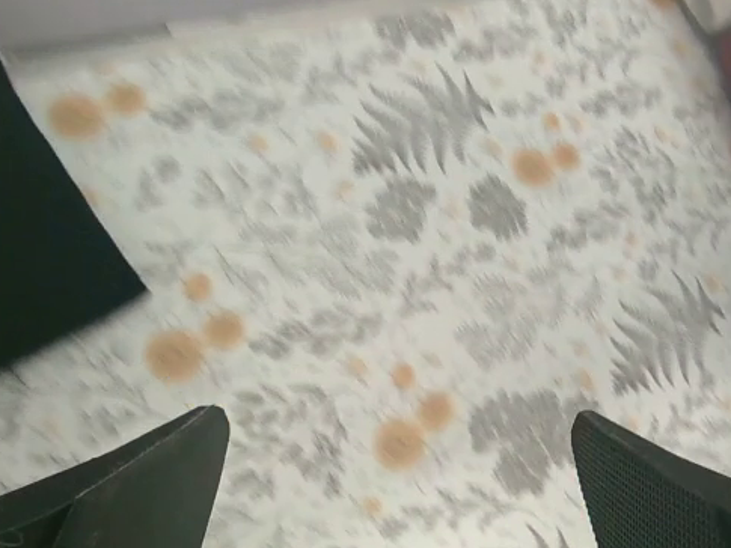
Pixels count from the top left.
Is the gap between the fingertips and the black cloth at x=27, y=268 smaller than 90 centimeters? Answer yes or no.

yes

